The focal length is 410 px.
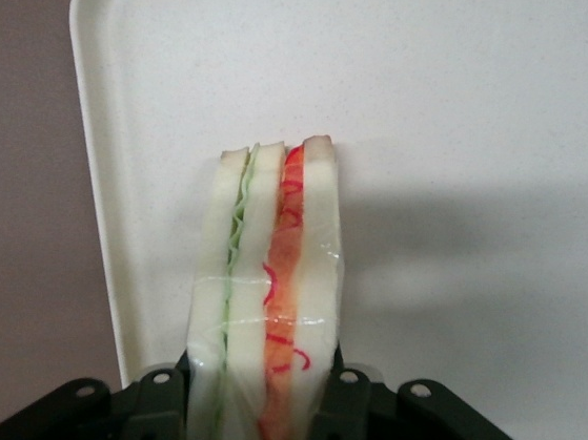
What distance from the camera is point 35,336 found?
20.4 cm

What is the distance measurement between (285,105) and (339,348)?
10.3 cm

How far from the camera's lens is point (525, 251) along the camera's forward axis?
182 millimetres

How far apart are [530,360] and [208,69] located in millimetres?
198

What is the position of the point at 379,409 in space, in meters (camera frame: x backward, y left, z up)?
(-0.109, -0.023, -0.051)

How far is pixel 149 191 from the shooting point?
0.609 ft

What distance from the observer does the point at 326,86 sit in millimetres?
174

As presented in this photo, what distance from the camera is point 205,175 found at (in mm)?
183

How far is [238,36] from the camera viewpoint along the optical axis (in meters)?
0.173

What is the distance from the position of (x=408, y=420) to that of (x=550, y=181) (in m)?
0.130

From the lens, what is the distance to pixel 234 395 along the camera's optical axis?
118mm

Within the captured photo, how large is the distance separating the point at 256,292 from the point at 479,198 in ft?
0.366

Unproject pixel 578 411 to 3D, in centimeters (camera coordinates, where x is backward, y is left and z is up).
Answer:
(-19.3, -13.5, -9.1)

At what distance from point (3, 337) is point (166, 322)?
85mm

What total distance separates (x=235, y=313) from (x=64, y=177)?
11.9 cm

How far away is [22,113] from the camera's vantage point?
0.185 metres

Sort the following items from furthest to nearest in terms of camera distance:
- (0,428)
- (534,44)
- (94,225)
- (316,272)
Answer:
(94,225), (534,44), (316,272), (0,428)

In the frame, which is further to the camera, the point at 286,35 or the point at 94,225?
the point at 94,225

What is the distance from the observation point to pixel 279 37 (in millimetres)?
172

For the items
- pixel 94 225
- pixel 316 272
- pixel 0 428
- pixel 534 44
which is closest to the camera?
pixel 0 428

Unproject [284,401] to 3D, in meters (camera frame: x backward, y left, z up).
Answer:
(-0.117, 0.003, -0.052)

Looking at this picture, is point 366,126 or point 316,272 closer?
point 316,272

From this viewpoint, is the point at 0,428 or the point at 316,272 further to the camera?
the point at 316,272
